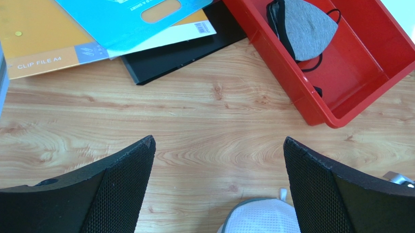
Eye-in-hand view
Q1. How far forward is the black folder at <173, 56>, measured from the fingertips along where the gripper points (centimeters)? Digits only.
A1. 24.3

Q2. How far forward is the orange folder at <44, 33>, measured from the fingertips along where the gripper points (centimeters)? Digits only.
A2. 21.9

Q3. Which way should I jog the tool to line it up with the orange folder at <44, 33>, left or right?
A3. left

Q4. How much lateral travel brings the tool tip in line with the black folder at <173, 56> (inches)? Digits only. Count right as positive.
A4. -3.3

